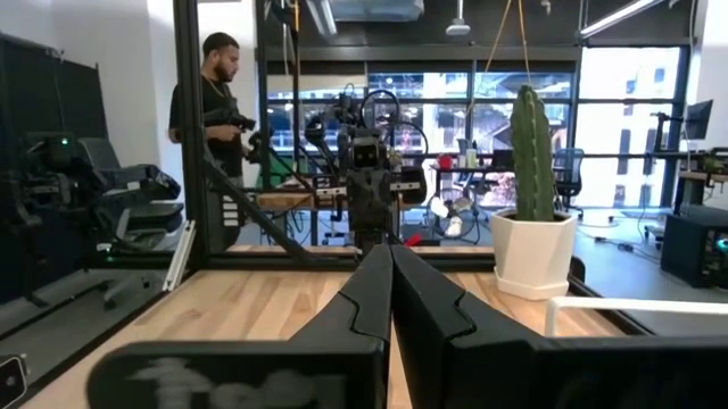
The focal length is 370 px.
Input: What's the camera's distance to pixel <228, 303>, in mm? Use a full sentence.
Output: As far as I can tell, pixel <228, 303> is 624 millimeters from the camera.
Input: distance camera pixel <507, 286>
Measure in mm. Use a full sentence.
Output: From where the picture was taken, pixel <507, 286> is about 662 millimeters away.
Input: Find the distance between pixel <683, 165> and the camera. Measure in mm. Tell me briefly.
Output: The camera sees pixel <683, 165> at a depth of 3815 millimeters.
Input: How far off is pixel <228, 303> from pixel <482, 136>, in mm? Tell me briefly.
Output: distance from pixel <482, 136> to pixel <228, 303> is roughly 4446 millimeters
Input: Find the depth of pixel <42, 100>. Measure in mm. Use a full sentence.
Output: From where the picture was taken, pixel <42, 100> is about 2741 millimeters away.
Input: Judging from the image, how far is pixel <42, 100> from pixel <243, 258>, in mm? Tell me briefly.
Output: Pixel <42, 100> and pixel <243, 258> are 3004 millimeters apart.
